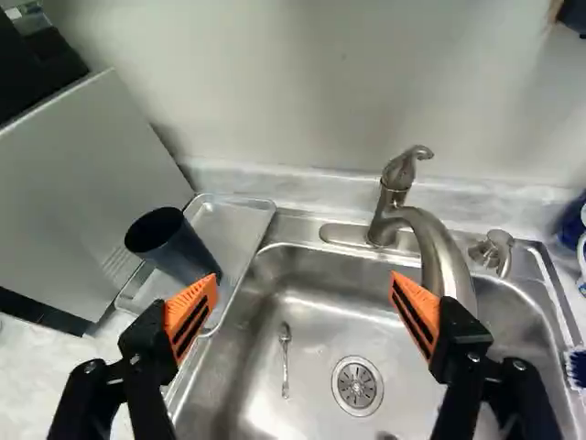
From where the camera is, is the tray @ (245, 206) the more distant one compared to the faucet @ (439, 248)?
Answer:
yes
Which has the lower depth value, the drain @ (357, 386) or the cup @ (175, 246)?
Answer:
the cup
I'd like the distance from the camera to the spoon @ (285, 358). Report lengths in centimetres.
Answer:
53.7 centimetres
which one closer to camera, point (348, 35) or the sink @ (252, 376)?
Answer:
point (348, 35)
Tell me if point (358, 139) is nearer to the camera than 30 centimetres.
Answer:
no
Could you check if point (475, 262) is closer to the camera than 100 centimetres?
Answer:
yes
How far is point (62, 341) from me, looking through this camera (centimetres)?
Answer:
40.3 centimetres
